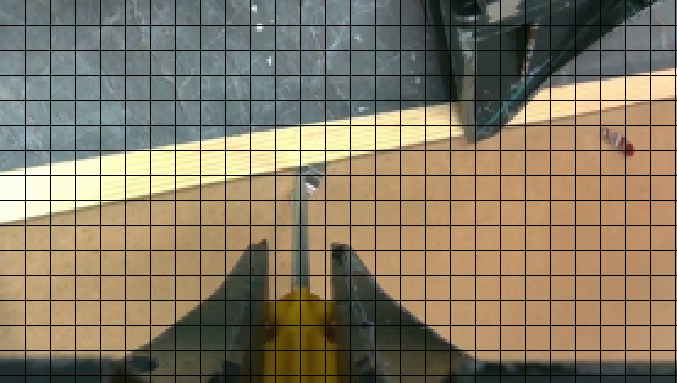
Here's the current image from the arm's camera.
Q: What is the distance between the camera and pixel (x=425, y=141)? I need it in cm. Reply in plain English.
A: From the viewpoint of this photo, pixel (x=425, y=141) is 24.1 cm away.
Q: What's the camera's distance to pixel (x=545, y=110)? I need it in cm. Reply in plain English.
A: In this image, the depth of pixel (x=545, y=110) is roughly 27.5 cm.
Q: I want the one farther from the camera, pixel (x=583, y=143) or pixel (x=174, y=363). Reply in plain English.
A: Measured from the camera, the farther of pixel (x=583, y=143) and pixel (x=174, y=363) is pixel (x=583, y=143).
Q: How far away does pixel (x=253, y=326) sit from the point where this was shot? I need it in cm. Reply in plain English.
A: From where the picture was taken, pixel (x=253, y=326) is about 9.3 cm away.
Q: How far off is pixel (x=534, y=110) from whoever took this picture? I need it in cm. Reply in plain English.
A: The depth of pixel (x=534, y=110) is 27.1 cm.
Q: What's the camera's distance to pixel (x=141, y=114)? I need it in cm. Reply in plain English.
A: The z-distance from the camera to pixel (x=141, y=114) is 20.5 cm.
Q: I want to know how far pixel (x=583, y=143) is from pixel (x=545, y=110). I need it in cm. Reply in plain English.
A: Pixel (x=583, y=143) and pixel (x=545, y=110) sit about 3.9 cm from each other.
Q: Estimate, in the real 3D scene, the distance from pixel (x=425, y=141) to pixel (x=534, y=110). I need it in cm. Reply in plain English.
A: The actual distance between pixel (x=425, y=141) and pixel (x=534, y=110) is close to 6.4 cm.
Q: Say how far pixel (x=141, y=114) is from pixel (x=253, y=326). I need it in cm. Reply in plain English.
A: As the crow flies, pixel (x=141, y=114) to pixel (x=253, y=326) is 13.6 cm.
